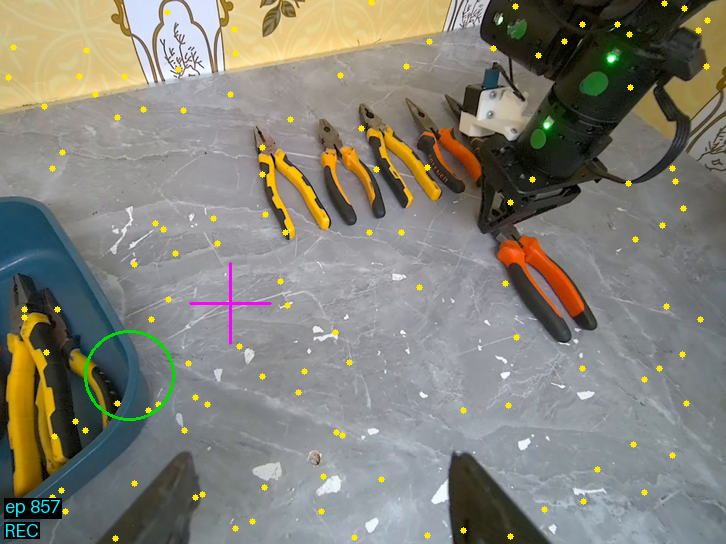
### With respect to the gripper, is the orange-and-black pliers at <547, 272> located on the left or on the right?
Hmm, right.

